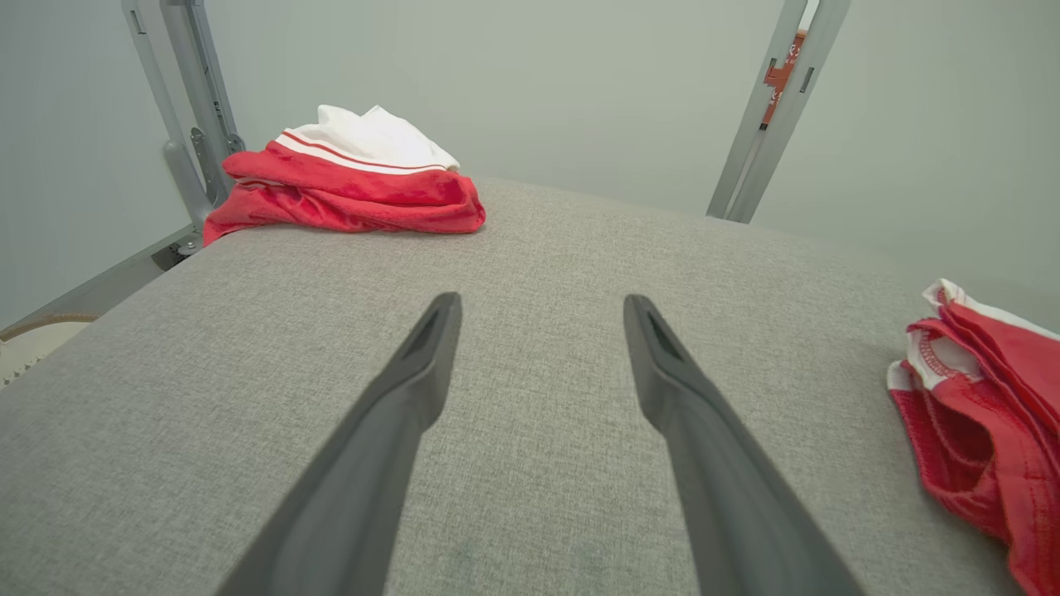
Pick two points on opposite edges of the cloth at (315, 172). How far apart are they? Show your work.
Real size: about 19.6 cm
Edges: (232, 176), (458, 166)
Size in the image = sqrt((458 - 232)^2 + (176 - 166)^2) = 226 px
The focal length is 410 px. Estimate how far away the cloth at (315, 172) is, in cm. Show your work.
Distance = focal length * real size / size in the image = 410 * 19.6 / 226 = 35.6 cm
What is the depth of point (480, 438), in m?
0.196
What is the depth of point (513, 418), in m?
0.205
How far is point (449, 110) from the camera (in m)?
0.730
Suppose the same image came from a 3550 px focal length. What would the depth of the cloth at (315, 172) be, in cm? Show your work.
Distance = focal length * real size / size in the image = 3550 * 19.6 / 226 = 307.9 cm
